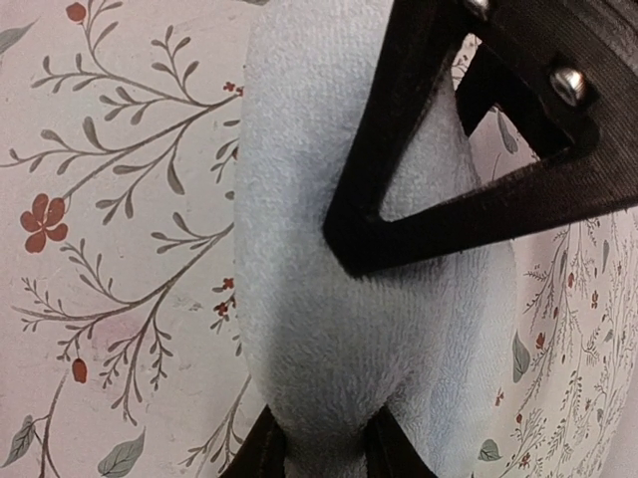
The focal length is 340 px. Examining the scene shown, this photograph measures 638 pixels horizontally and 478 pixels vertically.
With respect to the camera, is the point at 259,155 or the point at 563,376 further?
the point at 563,376

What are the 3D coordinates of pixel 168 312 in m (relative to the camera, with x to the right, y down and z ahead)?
(-0.047, 0.024, 0.097)

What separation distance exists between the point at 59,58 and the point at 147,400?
120 millimetres

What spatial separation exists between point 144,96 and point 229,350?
3.49 inches

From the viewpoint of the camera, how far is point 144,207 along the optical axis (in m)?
0.095

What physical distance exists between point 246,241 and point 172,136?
0.042 meters

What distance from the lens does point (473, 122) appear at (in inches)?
4.35

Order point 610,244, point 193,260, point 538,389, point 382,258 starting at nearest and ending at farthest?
point 382,258
point 193,260
point 538,389
point 610,244

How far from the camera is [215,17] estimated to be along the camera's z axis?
0.105 meters

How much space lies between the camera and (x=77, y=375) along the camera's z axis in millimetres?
83

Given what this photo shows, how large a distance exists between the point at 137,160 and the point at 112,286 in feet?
0.131

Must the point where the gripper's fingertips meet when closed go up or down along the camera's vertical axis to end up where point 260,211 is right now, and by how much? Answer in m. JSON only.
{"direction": "up", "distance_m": 0.060}

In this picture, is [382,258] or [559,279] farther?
[559,279]

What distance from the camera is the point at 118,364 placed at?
0.294ft

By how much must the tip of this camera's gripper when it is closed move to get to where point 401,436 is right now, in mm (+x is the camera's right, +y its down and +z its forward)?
(17, -6, -25)

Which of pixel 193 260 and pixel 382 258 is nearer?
pixel 382 258

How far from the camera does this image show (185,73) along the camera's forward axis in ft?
0.330

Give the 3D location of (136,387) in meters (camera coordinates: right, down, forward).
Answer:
(-0.059, 0.049, 0.091)

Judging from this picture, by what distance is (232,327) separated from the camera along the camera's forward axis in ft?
0.346

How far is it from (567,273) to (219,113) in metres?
0.234

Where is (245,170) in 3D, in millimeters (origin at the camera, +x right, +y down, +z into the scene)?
(-24, -21, 105)

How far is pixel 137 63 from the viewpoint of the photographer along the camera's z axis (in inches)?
3.69

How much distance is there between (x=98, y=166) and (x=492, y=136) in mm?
180

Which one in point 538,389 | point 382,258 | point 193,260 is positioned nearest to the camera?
point 382,258

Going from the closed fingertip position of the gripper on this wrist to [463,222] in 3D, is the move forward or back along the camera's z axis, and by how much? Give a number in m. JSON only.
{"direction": "back", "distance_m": 0.031}

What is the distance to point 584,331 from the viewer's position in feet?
0.686

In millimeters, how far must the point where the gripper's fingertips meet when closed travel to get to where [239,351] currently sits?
34
